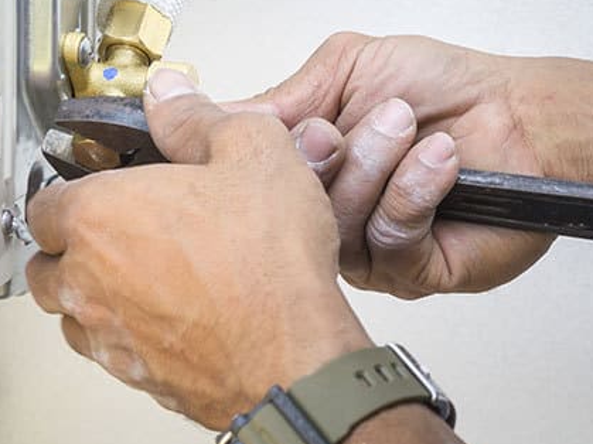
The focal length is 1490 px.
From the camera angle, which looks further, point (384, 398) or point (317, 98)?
point (317, 98)

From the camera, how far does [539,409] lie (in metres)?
1.01

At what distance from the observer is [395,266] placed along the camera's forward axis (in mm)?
723

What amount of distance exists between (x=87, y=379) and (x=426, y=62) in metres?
0.42

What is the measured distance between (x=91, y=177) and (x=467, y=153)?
23 cm

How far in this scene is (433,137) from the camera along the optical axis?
2.13ft

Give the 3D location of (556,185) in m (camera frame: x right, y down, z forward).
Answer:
(0.11, -0.02, 0.62)

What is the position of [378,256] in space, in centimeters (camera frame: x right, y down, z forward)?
(4, 2, 72)

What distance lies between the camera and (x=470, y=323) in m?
1.01

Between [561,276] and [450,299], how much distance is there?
7cm

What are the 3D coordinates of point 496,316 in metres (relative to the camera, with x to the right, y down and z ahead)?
(0.13, 0.06, 1.00)

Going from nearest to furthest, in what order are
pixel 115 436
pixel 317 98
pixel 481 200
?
pixel 481 200 < pixel 317 98 < pixel 115 436

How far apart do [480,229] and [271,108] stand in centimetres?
12

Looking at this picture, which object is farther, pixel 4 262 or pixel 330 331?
pixel 4 262

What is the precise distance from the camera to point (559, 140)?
77cm

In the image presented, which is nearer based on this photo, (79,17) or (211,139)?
(211,139)

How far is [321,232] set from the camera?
574 millimetres

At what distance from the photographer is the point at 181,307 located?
0.57 meters

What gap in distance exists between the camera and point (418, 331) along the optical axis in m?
1.02

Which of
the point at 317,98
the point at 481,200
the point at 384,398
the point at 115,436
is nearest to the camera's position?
the point at 384,398

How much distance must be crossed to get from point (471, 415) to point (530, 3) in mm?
281

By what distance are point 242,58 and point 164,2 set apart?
0.24 meters

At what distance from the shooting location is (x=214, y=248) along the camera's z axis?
57 cm
